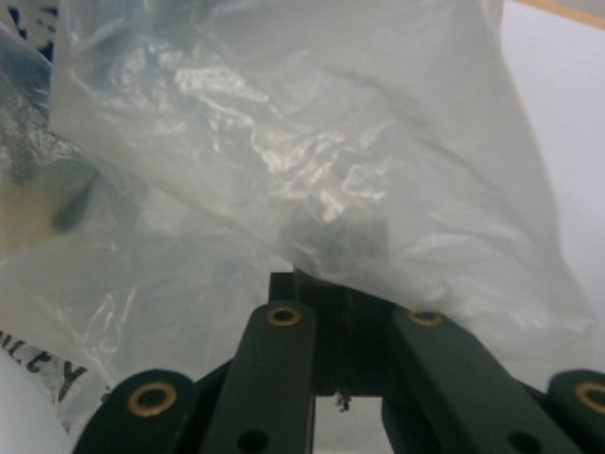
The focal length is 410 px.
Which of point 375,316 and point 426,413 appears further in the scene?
point 375,316

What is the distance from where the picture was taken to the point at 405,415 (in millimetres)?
68

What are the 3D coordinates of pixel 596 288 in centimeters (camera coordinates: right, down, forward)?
(13.6, 2.8, 19.2)

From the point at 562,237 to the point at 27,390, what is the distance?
265 mm

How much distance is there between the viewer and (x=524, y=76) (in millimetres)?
301

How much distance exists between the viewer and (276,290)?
90mm

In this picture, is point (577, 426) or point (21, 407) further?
point (21, 407)

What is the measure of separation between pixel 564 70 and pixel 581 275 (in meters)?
0.183

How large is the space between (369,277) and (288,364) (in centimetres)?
3.2

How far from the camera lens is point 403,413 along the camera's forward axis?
0.068 meters

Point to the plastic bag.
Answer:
(292, 161)

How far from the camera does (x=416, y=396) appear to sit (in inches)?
2.38

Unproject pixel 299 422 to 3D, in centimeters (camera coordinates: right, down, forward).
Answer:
(0.0, 2.4, 5.0)

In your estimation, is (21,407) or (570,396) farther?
(21,407)

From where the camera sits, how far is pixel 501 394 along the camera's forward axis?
54 millimetres

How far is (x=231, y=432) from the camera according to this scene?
0.048 m

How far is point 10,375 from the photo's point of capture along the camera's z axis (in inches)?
7.26

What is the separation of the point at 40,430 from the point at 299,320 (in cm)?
16.1
